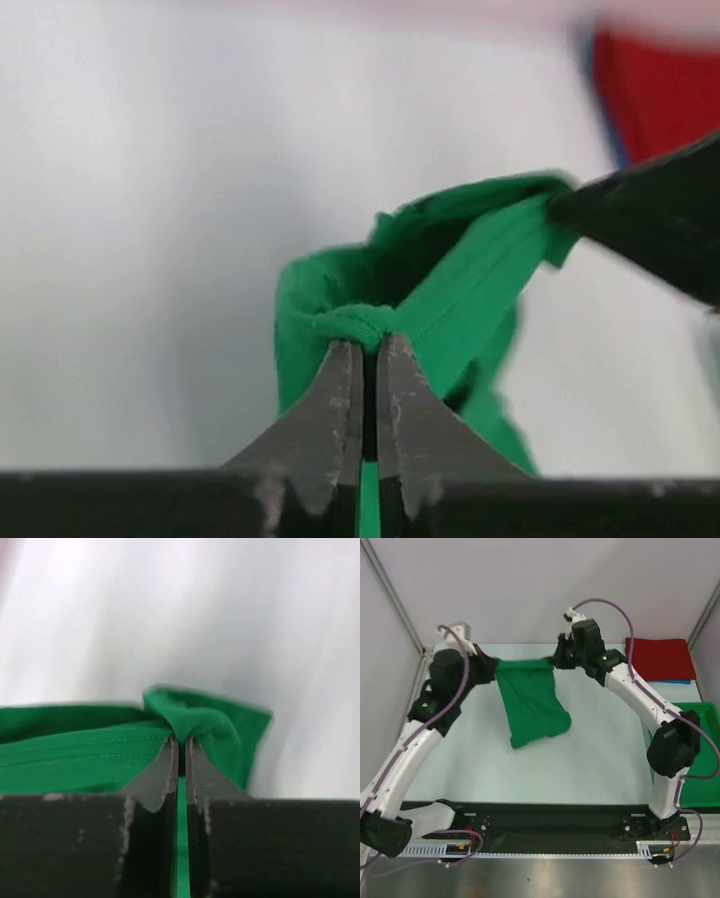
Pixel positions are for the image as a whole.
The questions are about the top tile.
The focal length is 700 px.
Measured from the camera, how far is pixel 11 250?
0.453 m

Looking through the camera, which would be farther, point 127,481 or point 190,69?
point 190,69

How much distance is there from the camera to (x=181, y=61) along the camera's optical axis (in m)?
0.562

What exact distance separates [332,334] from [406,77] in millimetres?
539

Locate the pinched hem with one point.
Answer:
(359,321)

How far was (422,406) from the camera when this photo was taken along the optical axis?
3.96 inches

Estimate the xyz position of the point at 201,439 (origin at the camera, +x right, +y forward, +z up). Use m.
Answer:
(-0.102, 0.447, -0.109)

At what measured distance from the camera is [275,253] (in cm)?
52.0

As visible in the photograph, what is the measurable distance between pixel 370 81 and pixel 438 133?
7.7cm

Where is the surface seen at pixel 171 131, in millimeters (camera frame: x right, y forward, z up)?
(-144, 532, 106)

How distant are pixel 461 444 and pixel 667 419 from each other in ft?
1.873

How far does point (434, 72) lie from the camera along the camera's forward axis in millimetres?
661

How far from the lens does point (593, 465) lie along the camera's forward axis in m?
0.544

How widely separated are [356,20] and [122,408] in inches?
16.25

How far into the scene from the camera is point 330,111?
1.955ft

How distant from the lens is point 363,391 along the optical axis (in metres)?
0.110

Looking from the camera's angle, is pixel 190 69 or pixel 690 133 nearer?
pixel 190 69

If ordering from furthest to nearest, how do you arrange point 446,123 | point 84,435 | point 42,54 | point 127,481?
point 446,123
point 42,54
point 84,435
point 127,481
